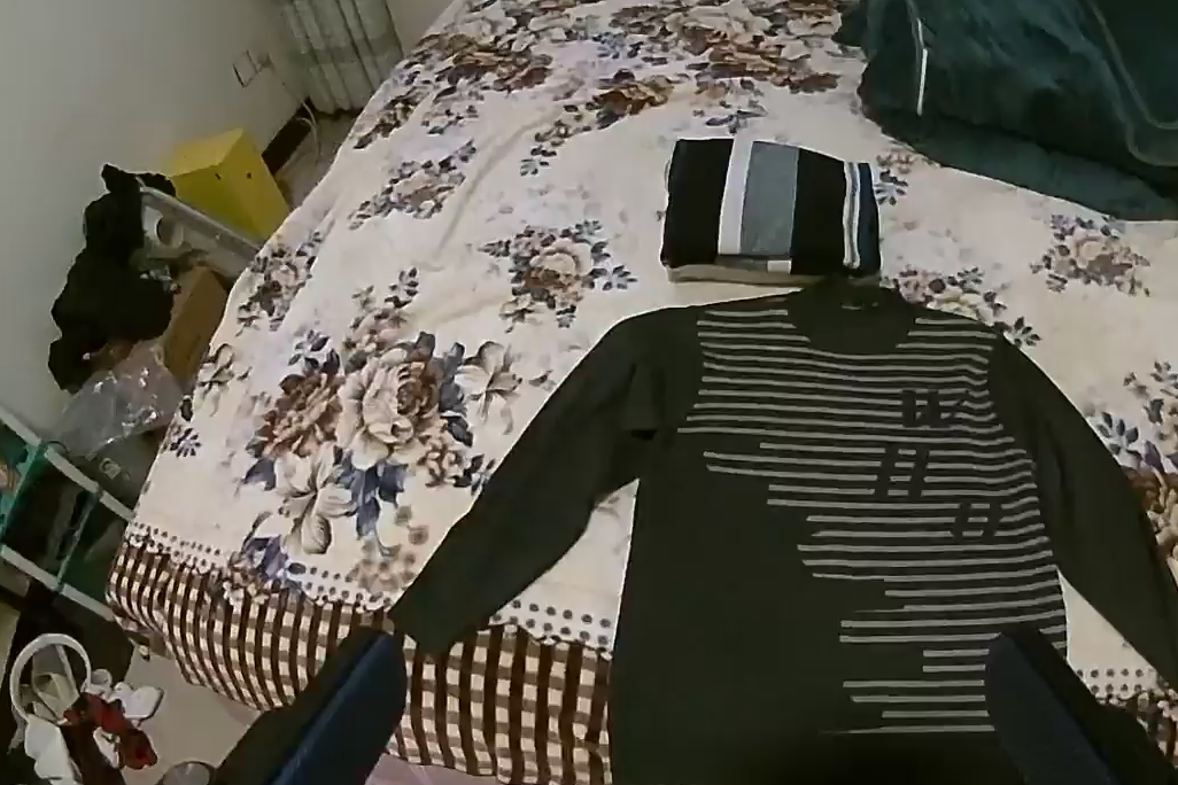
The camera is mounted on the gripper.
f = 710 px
> Would a gripper entering from the right border of the photo reach the yellow box at [217, 176] sooner than one entering from the left border?
no
> If the camera rolled a half turn around its lens axis, which side of the image would the dark striped sweater at [868, 492] be on, left or right?
left
> Which side, left or right, should the arm veer to deliberately nudge the dark striped sweater at [868, 492]?
right
